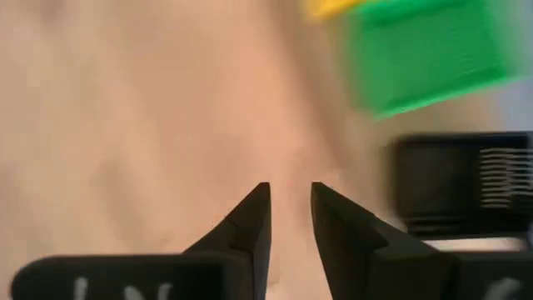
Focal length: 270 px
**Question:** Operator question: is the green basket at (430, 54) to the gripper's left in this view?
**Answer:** nope

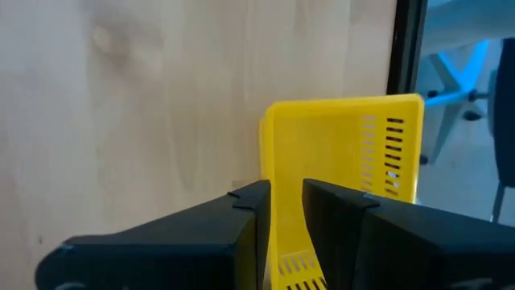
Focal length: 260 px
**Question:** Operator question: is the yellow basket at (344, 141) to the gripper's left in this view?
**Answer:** nope

